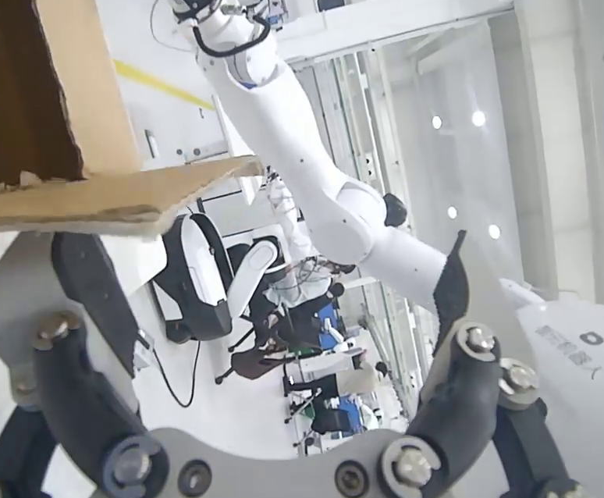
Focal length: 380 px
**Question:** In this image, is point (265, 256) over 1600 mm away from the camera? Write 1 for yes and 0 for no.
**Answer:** 1

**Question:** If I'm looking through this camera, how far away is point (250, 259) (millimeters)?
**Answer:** 2212 mm

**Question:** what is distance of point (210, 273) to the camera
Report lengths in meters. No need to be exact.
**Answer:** 2.09 m

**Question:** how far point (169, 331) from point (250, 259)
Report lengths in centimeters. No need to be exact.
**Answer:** 60 cm

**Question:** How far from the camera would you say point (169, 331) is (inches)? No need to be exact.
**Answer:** 81 in

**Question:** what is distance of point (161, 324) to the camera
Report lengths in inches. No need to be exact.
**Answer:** 79 in

